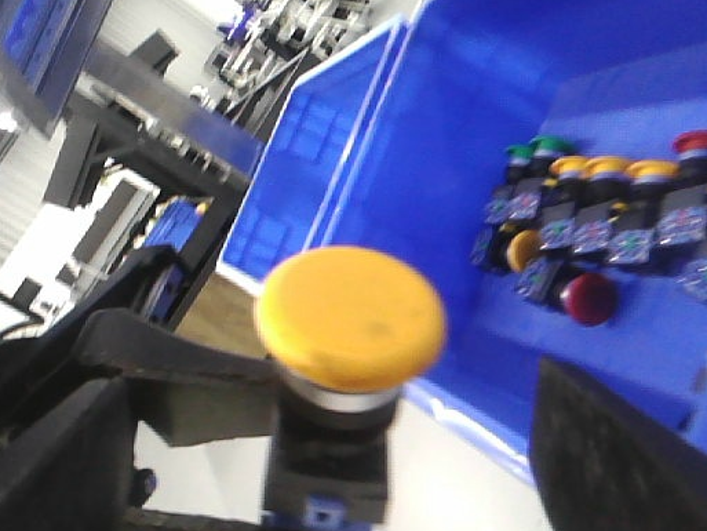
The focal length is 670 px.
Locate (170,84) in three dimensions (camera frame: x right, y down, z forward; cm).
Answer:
(-27.8, -27.4, 100.7)

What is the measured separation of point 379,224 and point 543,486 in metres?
0.509

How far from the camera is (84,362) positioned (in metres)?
0.192

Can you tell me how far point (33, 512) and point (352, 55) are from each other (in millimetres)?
779

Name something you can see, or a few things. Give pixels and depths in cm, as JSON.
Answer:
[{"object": "blue crate", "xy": [500, 84], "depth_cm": 65.2}]

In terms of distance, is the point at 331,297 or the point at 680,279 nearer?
the point at 331,297

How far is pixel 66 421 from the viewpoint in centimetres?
9.6

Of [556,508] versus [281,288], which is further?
[281,288]

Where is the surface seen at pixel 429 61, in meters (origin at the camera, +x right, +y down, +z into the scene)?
(0.071, -0.192, 0.632)

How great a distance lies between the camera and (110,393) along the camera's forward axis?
10.6cm

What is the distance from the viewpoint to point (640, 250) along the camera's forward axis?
1.416 feet

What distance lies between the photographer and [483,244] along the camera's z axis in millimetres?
615

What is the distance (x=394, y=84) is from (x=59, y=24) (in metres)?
0.534

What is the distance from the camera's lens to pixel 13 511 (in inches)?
3.05

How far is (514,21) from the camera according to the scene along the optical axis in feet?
1.883

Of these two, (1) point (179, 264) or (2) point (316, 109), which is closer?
(1) point (179, 264)

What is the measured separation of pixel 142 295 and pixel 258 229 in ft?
2.668

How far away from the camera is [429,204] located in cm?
63.7
